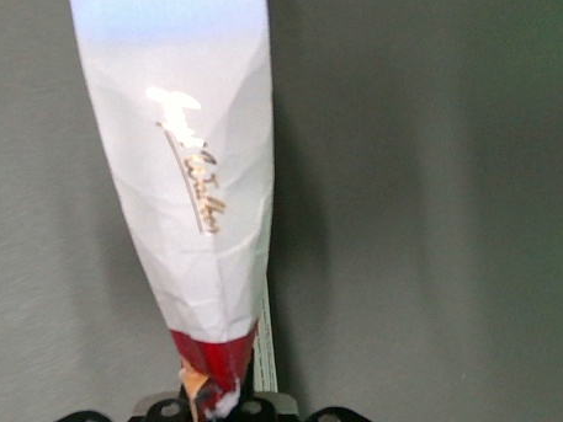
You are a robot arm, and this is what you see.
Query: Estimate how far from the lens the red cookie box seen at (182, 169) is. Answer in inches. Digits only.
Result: 3.3
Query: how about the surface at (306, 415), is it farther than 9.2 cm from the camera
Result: Yes.
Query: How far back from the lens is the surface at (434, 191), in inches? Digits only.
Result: 8.9
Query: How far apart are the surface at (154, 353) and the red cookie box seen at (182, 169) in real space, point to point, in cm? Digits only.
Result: 14.1
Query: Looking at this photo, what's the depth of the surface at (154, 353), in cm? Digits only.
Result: 20.0
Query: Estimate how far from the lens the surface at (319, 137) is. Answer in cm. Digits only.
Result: 20.9
